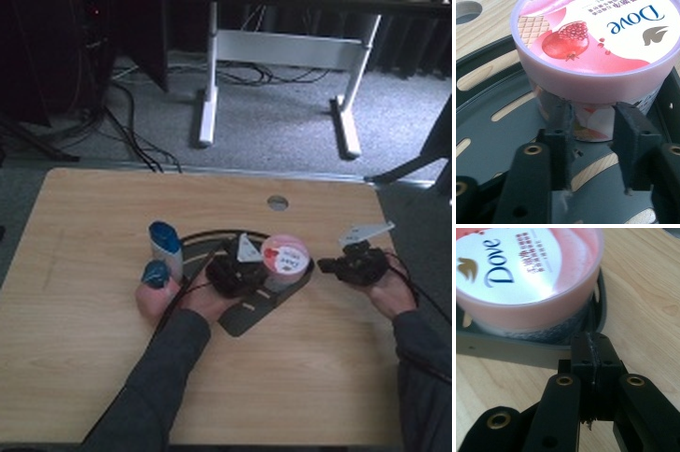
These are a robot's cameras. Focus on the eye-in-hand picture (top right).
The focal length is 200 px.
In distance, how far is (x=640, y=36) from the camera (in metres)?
0.10

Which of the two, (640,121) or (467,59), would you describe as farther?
(467,59)

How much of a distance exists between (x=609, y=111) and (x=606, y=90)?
0.01m

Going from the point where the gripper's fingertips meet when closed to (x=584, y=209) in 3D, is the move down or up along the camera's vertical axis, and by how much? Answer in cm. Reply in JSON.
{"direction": "down", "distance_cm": 5.2}

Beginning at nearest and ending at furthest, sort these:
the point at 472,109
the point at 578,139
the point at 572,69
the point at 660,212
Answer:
1. the point at 660,212
2. the point at 572,69
3. the point at 578,139
4. the point at 472,109

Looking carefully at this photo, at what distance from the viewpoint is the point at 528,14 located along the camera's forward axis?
11.5cm

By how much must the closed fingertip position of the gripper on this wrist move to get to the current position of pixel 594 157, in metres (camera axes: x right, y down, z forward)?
(0.005, 0.024, 0.028)

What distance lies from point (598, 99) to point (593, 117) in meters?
0.01

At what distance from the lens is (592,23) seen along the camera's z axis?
10.7cm

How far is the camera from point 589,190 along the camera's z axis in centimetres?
13.0

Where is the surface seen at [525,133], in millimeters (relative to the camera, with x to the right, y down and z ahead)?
(-32, 16, 154)

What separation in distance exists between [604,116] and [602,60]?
0.03 meters

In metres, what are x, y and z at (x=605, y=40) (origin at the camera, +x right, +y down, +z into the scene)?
(0.019, -0.035, 0.100)

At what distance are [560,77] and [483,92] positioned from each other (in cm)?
10.4

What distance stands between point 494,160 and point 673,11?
147 mm

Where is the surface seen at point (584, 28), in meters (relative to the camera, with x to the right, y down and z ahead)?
(0.009, -0.044, 0.105)

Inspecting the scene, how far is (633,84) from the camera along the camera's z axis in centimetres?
9.4

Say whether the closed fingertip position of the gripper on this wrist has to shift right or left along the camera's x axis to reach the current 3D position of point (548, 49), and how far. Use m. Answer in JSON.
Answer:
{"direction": "left", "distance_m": 0.023}

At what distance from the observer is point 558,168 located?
0.08 meters

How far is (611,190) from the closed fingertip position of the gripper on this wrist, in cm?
4.8

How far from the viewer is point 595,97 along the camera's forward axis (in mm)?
92

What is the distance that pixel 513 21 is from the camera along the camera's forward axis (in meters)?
0.11

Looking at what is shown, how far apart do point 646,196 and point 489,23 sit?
0.775 feet

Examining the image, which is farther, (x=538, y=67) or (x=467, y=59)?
(x=467, y=59)

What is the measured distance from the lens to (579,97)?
0.09 m

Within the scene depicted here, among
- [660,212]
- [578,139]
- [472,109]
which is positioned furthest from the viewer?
[472,109]

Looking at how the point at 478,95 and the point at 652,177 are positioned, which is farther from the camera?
the point at 478,95
